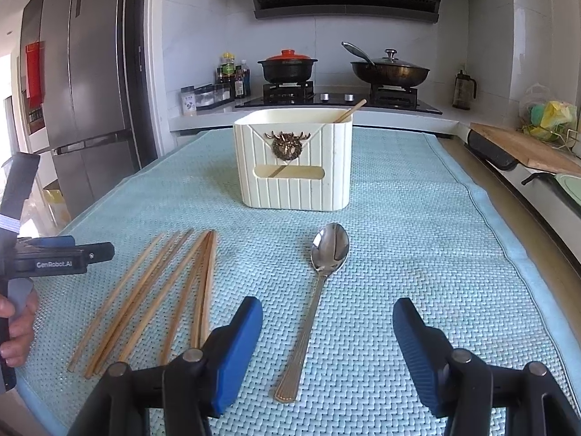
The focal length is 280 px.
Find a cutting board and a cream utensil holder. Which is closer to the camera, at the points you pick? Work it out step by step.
Cutting board: pixel (527, 149), depth ≈ 45.5 cm
Cream utensil holder: pixel (292, 153), depth ≈ 33.8 cm
Compare the depths: 33.8 < 45.5
Closer to the camera: cream utensil holder
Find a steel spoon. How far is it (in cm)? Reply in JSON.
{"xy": [331, 244], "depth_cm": 29.0}
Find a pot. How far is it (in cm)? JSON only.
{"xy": [287, 67], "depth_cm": 94.1}
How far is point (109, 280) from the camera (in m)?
0.25
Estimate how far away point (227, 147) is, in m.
0.67
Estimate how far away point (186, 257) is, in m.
0.29
